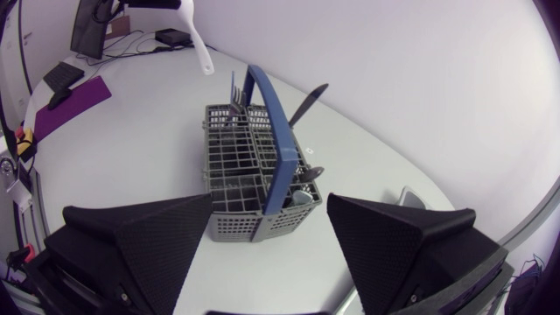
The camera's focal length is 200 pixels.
Prompt: How far does the camera sit from point (367, 166), in cm? Answer in JSON.
Response: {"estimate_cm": 51.1}

Prompt: How far does the camera sit from point (219, 160), in cm? Answer in JSON.
Response: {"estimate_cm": 27.0}

Prompt: How far away from the viewer does point (213, 284) sit, in cm? Answer in JSON.
Response: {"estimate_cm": 24.1}

Prompt: For this image, determine the depth of point (311, 57). I need it in cm. Answer in JSON.
Response: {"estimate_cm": 65.1}

Prompt: Q: distance between point (311, 57) and point (367, 166), in cm? Answer in JSON.
Response: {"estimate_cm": 42.2}

